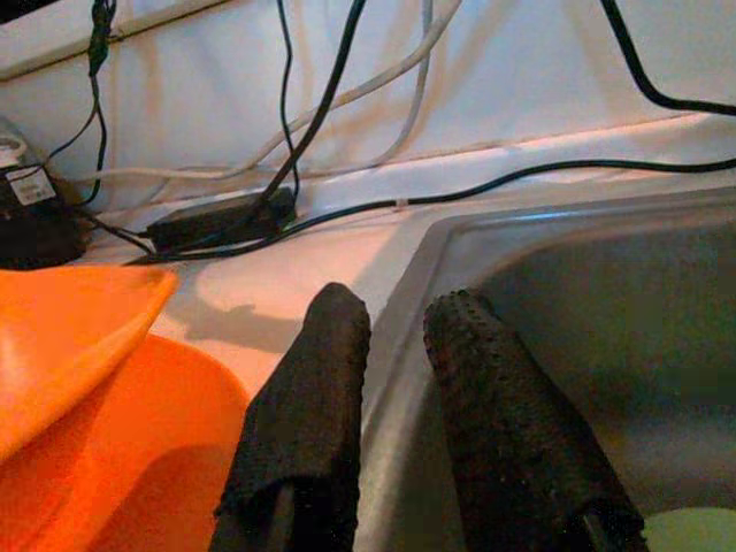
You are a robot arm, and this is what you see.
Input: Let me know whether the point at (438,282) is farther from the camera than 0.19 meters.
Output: Yes.
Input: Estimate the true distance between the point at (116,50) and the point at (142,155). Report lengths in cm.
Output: Measured in 3D, the distance from the point at (116,50) to the point at (142,155) is 10.4 centimeters.
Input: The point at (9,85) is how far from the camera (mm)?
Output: In camera coordinates, the point at (9,85) has a depth of 520 millimeters.
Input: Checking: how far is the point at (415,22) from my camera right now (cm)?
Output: Looking through the camera, the point at (415,22) is about 35.0 centimeters away.
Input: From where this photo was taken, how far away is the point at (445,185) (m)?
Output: The distance between the lens and the point at (445,185) is 0.395 meters.
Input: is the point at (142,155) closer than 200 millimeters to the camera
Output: No.
